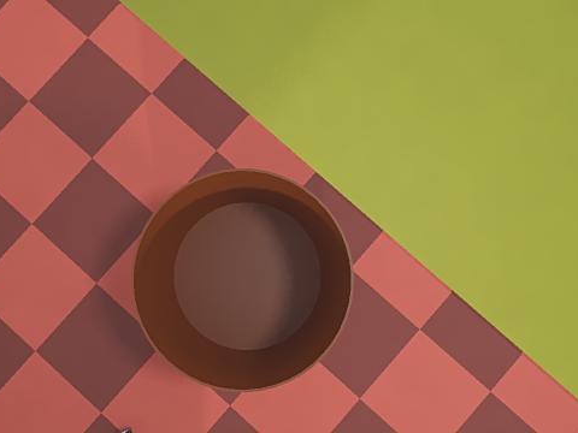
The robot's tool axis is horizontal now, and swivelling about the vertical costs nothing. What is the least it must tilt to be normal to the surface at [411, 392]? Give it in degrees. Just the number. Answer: 90
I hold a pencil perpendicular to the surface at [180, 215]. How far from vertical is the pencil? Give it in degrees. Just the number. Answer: 83
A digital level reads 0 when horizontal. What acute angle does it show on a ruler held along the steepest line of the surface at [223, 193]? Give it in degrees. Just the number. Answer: 82
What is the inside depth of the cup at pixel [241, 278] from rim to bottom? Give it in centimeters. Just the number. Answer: 6.3
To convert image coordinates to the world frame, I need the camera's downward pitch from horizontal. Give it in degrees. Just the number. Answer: 85
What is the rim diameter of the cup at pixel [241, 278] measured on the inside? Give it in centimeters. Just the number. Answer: 9.0
